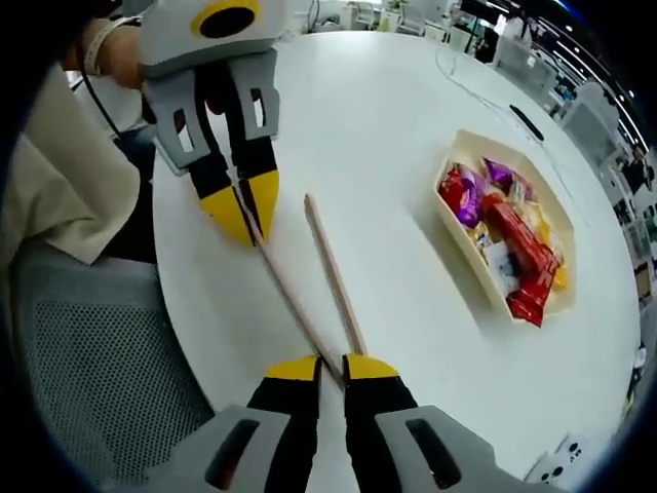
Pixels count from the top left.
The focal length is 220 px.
Q: For this image, determine the depth of the surface at <239, 274>. Answer in m. Digits only.
A: 0.151
Q: Tell me how far into the scene the surface at <168, 172> sits, measured from the camera. Answer in m. Digits only.
A: 0.193
Q: What depth does the camera see the surface at <358, 358> at in m? Digits only.
A: 0.099
Q: Does the camera see the surface at <474, 344> at a greater distance than the surface at <198, 267>? Return a boolean.
A: False
Q: Would the surface at <481, 162> be more than 0.1 metres from the camera in this shot? Return a boolean.
A: True
